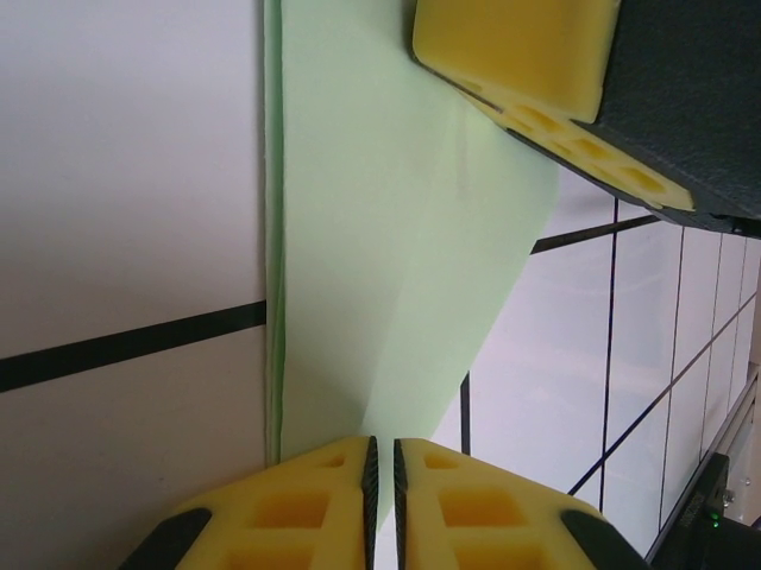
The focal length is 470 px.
(1) How far off is the pale mint-green paper sheet at (416, 214) from the hand's fingertips, in mm? A rough figure will do. Answer in a sentence.
Solution: Measured from the fingertips, the pale mint-green paper sheet at (416, 214) is 51 millimetres away.
